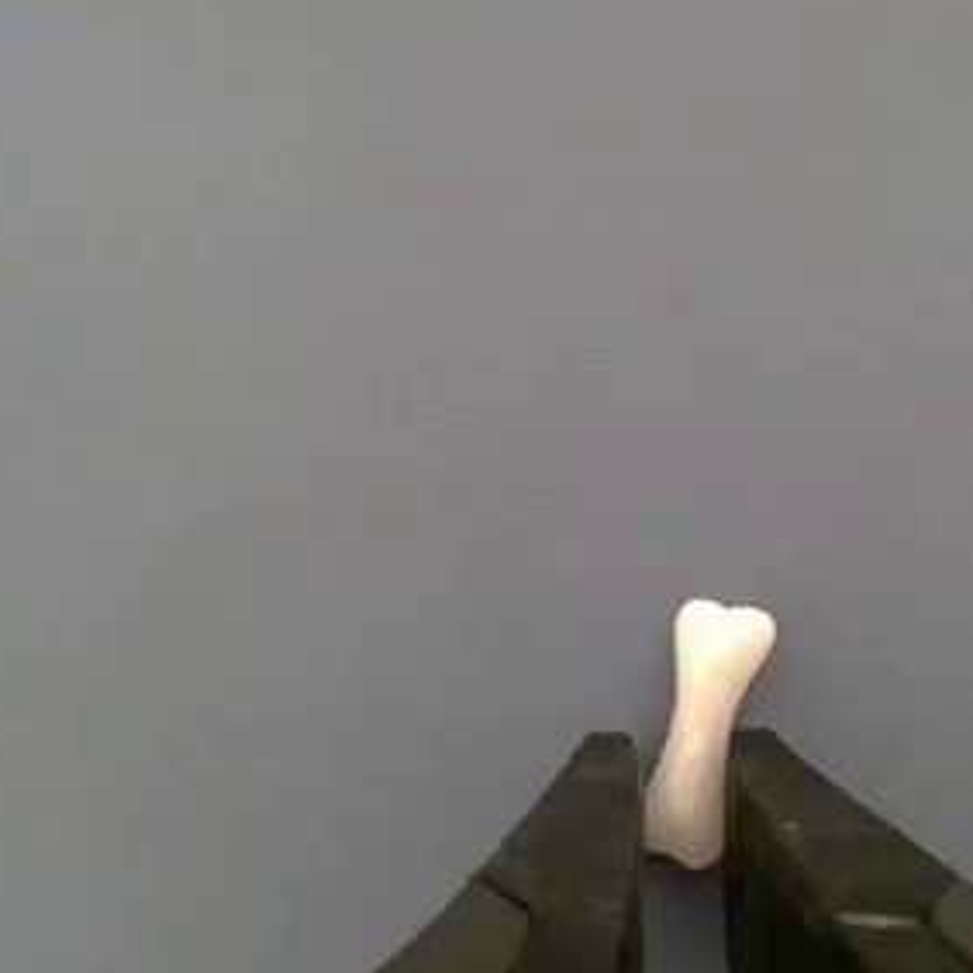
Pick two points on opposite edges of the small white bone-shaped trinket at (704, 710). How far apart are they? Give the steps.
Physical size ≈ 2.4 cm
Endpoints: (669, 856), (730, 608)
Size in pixels = √((730 - 669)² + (856 - 608)²) = 255 px
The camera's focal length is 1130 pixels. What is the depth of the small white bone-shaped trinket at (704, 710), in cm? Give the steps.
Depth = focal length × physical size / size in pixels = 1130 × 2.4 / 255 = 10.6 cm
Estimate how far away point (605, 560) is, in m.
0.109
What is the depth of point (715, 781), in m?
0.104
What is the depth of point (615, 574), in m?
0.108
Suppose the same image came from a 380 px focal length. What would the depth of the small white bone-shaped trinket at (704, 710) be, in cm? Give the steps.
Depth = focal length × physical size / size in pixels = 380 × 2.4 / 255 = 3.6 cm
